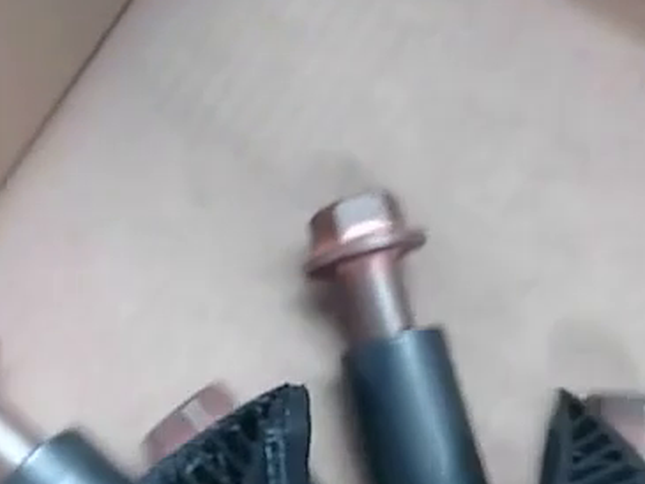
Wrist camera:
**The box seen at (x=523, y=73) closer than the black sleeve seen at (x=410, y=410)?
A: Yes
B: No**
B

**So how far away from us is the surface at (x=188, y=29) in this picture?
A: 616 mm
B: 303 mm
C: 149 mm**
C

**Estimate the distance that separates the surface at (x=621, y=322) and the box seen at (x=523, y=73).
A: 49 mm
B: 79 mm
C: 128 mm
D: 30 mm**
A

